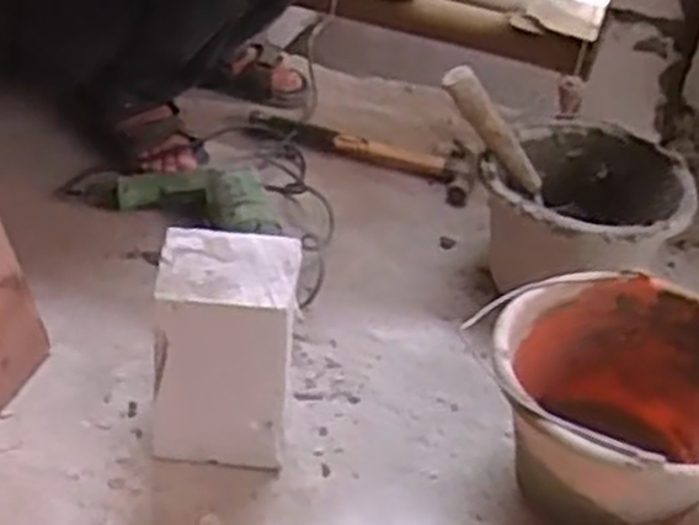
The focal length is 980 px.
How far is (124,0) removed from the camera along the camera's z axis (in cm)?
116.3

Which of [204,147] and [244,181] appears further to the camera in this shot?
[204,147]

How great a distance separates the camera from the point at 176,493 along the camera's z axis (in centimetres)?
87.4

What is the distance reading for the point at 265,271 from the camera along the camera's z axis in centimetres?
82.0

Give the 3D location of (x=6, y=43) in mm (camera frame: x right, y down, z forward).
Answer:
(-451, -287, 1275)

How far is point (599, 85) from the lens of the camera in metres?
1.324

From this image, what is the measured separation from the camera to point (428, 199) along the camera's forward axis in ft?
4.271

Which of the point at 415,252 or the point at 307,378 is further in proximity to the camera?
the point at 415,252

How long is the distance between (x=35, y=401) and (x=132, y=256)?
0.238 meters

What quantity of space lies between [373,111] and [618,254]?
1.880 ft

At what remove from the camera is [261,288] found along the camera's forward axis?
0.803 meters

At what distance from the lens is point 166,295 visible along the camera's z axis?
79.1 cm

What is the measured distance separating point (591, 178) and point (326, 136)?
37.3cm

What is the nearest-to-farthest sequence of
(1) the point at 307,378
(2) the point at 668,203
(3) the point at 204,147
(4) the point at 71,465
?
1. (4) the point at 71,465
2. (1) the point at 307,378
3. (2) the point at 668,203
4. (3) the point at 204,147

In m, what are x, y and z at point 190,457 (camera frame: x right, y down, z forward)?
(-0.145, 0.178, 0.888)

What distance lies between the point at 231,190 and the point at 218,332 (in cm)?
37.7

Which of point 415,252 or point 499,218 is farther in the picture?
point 415,252

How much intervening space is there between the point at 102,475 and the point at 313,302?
30.3 centimetres

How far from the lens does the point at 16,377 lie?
93.8 centimetres

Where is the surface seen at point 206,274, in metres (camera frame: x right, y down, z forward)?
(-0.121, 0.010, 0.819)

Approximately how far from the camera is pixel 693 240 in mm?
1279

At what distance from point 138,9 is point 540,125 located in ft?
1.665

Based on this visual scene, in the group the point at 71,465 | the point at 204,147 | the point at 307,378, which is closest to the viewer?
the point at 71,465
